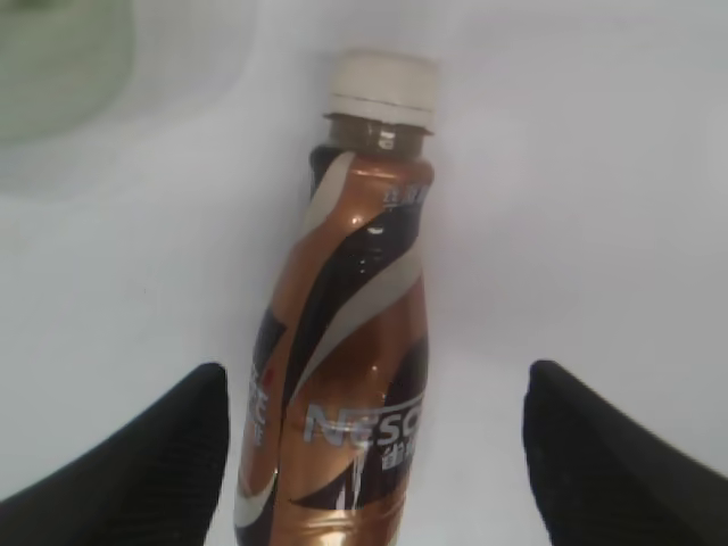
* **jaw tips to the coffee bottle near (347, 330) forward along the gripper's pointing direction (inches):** 1.5
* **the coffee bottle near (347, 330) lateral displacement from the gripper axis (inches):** left: 0.3
